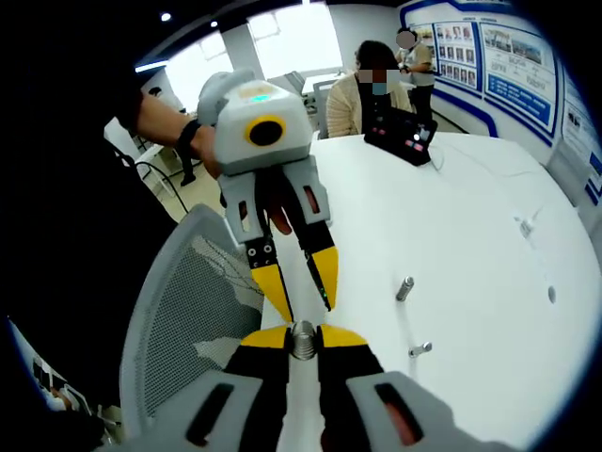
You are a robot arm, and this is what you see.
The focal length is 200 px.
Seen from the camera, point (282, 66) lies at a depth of 300.7 cm.
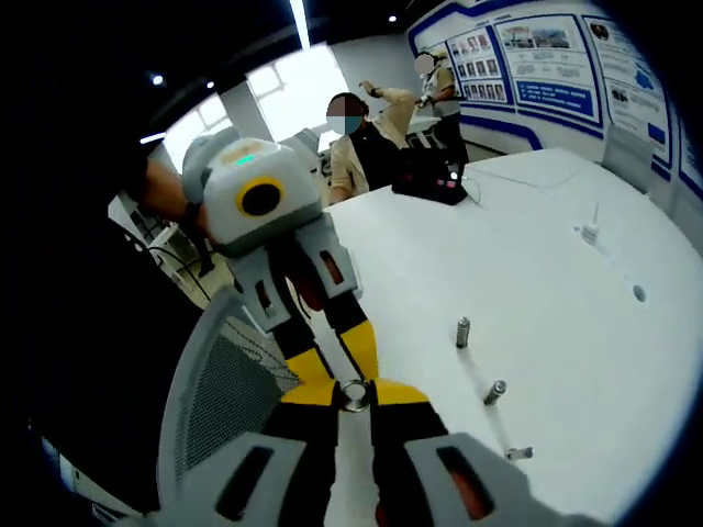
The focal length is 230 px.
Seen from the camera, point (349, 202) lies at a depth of 71.9 cm.
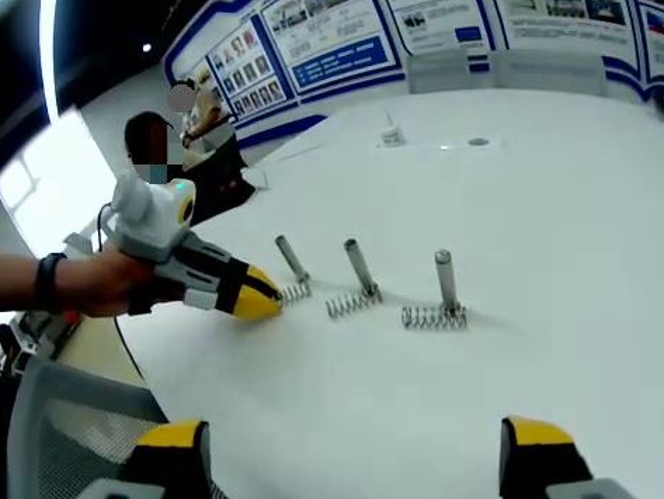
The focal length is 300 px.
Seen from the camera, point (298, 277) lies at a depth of 32.2 cm.
